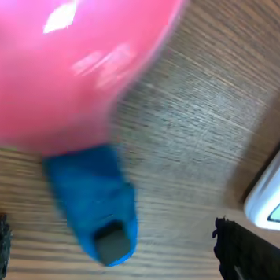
distance left right from fingers to the pink scoop @ (8, 63)? Use inches. Return JSON. Use signs: + is right. -> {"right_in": -1.2}
How much distance separates the camera from the blue handle @ (94, 208)? Use inches. Return JSON. -> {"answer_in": 3.7}
Before grasping the blue handle @ (94, 208), what lateral and vertical alignment move is needed? Use inches. Return JSON. Use signs: + is right and down. -> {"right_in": -0.3, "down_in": -0.3}
Tell me the along-axis distance from the gripper's tips to the pink scoop @ (8, 63). Use inches. Return JSON. -> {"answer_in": 0.2}
End effector frame, image vertical: up or down toward the pink scoop @ (8, 63)? Return JSON. -> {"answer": "up"}
